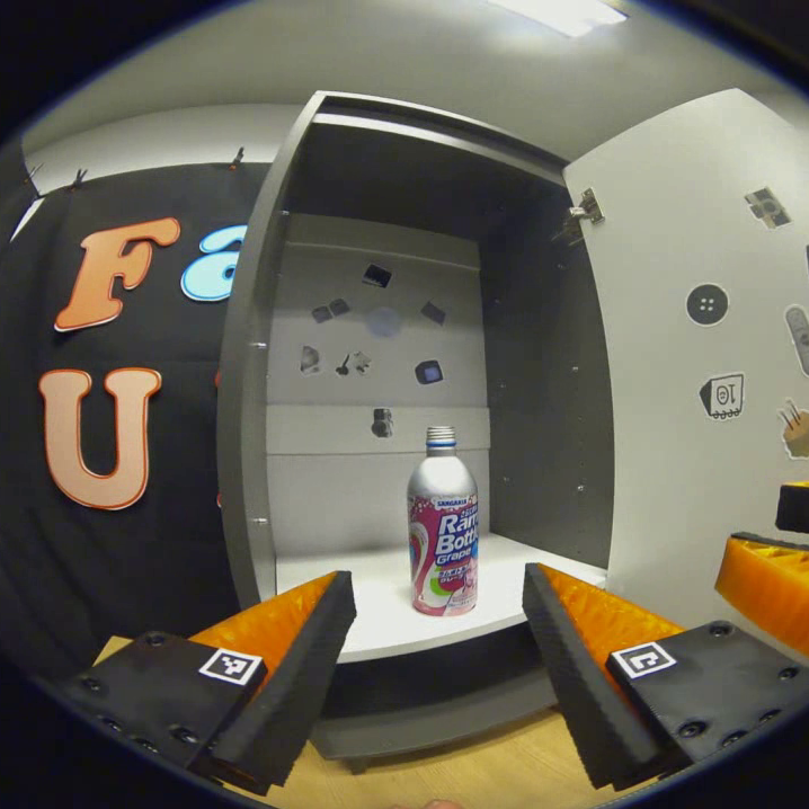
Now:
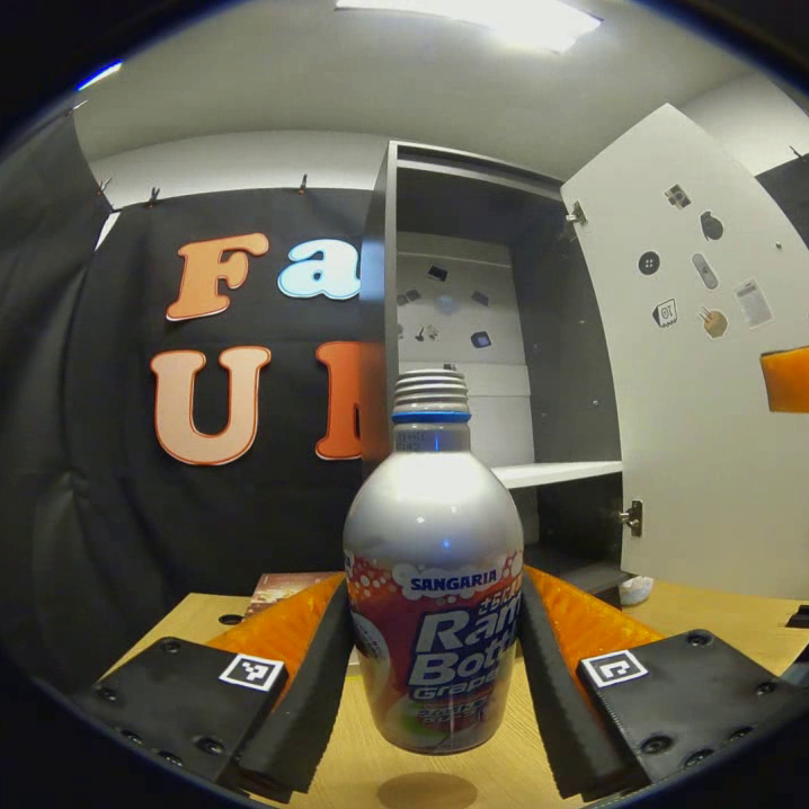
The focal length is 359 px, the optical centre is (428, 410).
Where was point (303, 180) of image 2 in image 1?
[238, 154]
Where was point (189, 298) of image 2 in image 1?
[81, 302]
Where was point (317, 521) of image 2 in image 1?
[221, 579]
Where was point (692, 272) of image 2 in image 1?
[783, 337]
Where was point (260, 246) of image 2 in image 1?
[170, 234]
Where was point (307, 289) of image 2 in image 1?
[213, 290]
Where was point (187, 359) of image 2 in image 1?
[72, 382]
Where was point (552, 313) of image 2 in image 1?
[531, 346]
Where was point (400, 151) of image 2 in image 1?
[327, 103]
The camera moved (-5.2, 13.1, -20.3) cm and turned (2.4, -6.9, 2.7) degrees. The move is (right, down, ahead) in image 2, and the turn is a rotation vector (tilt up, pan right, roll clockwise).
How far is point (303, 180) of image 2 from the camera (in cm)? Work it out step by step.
Same point in image 1: (238, 154)
Lens distortion: too large to triangulate
Depth by eye ≈ 95.0 cm
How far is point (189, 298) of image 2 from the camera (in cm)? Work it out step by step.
Same point in image 1: (81, 302)
Lens distortion: too large to triangulate
Depth by eye ≈ 77.3 cm
